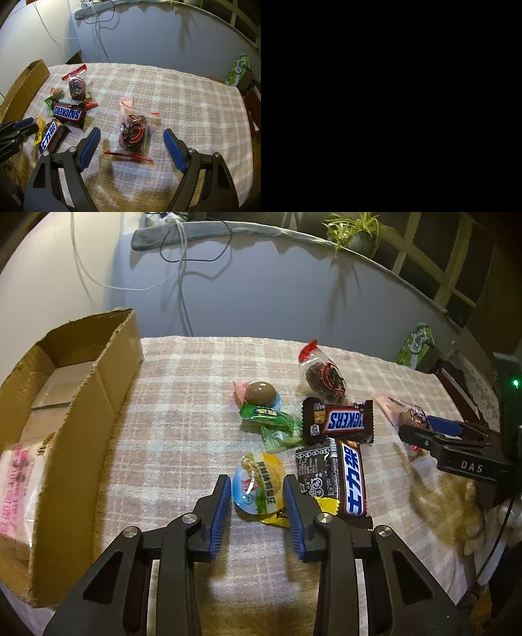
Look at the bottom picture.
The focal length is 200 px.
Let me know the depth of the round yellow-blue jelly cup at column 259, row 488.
Approximately 116 mm

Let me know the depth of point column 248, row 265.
Approximately 447 mm

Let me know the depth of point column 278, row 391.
Approximately 198 mm

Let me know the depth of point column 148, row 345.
Approximately 217 mm

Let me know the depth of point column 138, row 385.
Approximately 177 mm

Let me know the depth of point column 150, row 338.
Approximately 224 mm

